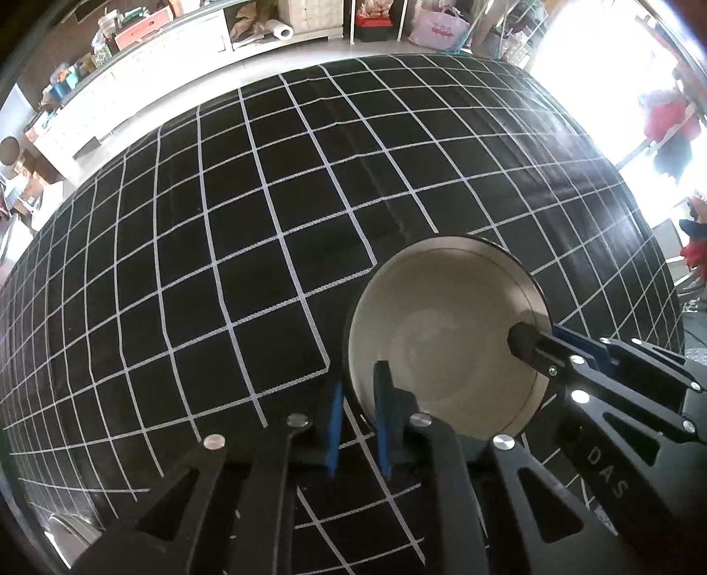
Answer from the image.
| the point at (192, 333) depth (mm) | 131 |
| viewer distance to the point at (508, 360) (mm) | 131 |
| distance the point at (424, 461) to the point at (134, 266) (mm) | 199 |
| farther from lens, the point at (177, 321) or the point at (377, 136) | point at (377, 136) |
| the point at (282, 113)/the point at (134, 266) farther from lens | point at (282, 113) |
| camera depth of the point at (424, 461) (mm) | 64 |
